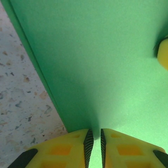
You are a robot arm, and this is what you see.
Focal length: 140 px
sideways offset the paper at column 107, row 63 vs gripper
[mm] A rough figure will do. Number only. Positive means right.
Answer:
+7
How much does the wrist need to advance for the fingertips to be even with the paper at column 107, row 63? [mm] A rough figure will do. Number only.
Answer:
8
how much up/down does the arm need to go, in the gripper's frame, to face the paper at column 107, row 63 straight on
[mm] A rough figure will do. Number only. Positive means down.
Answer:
-48
